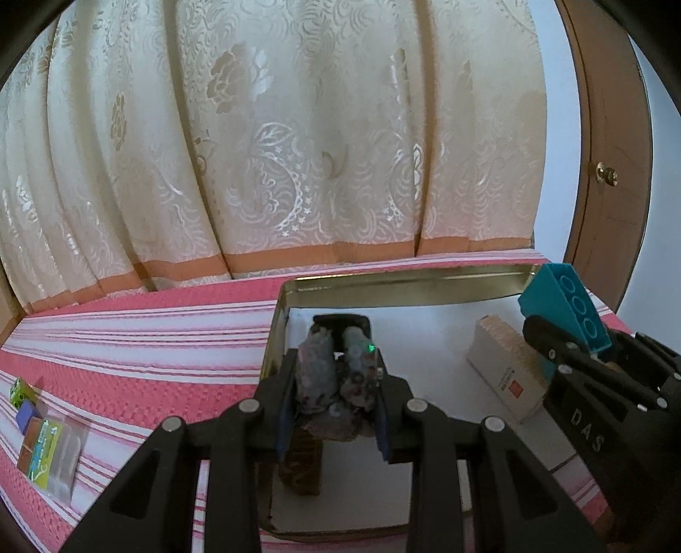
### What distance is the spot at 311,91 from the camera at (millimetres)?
I'd estimate 230mm.

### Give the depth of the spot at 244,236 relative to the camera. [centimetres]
Somewhere near 32.5cm.

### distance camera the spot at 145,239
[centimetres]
It's 30.9cm away.

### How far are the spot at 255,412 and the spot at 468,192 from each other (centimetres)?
37.1cm or so.

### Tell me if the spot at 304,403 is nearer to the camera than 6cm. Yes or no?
no

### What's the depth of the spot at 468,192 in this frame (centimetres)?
Approximately 31.5cm.

